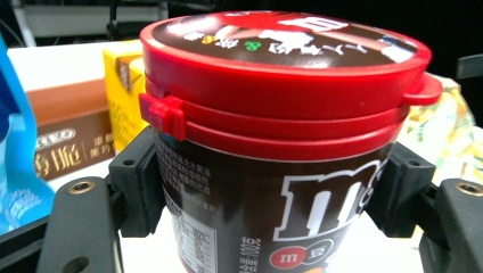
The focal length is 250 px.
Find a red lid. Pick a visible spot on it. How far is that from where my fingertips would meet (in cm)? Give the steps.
Where the fingertips would meet: pixel (263, 141), depth ≈ 11.2 cm
Red lid: pixel (273, 65), depth ≈ 4.4 cm
Ahead = object depth - fingertip depth = 4.4 - 11.2 = -6.8 cm
Right of the fingertips ≈ -0.4 cm
Down from the fingertips ≈ -1.5 cm
Straight-line distance = sqrt(ahead^2 + right^2 + down^2) = sqrt((-6.8)^2 + (-0.4)^2 + (-1.5)^2) = 7.0 cm
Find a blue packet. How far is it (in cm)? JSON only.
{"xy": [25, 192], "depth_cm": 14.6}
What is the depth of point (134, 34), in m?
1.044
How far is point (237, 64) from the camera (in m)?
0.043
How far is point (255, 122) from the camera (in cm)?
4.7
